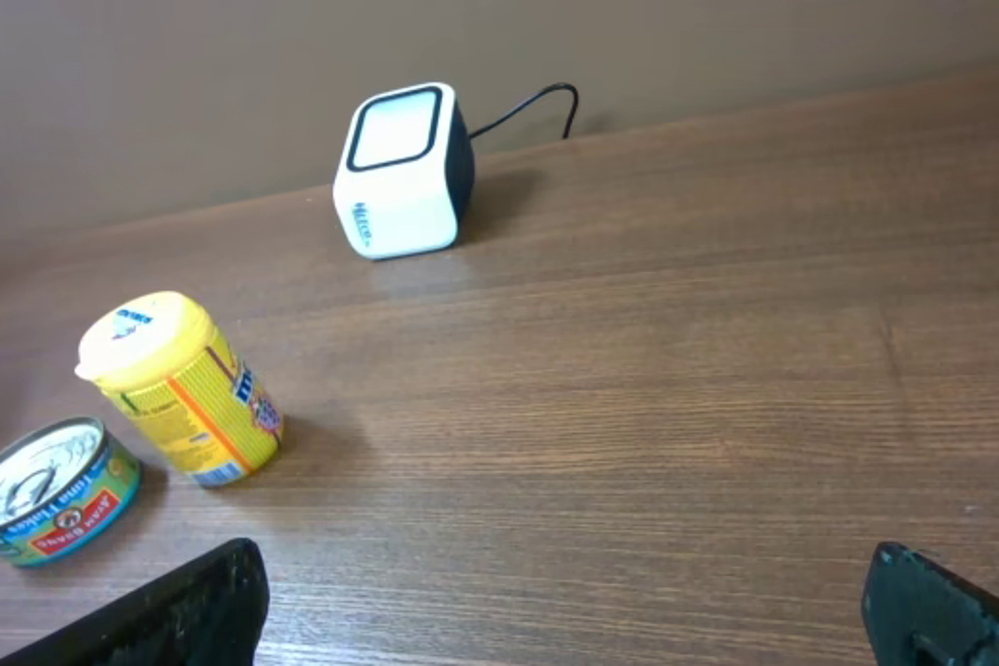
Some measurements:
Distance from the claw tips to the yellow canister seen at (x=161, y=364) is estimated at 257 mm.
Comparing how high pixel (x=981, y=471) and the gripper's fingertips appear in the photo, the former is higher.
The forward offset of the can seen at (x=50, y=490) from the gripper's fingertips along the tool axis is 173 mm.
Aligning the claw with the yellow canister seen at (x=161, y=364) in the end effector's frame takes 182 mm to the left and 52 mm down.
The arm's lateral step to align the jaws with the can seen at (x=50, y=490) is 257 mm to the left.
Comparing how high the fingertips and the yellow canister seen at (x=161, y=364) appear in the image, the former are lower.
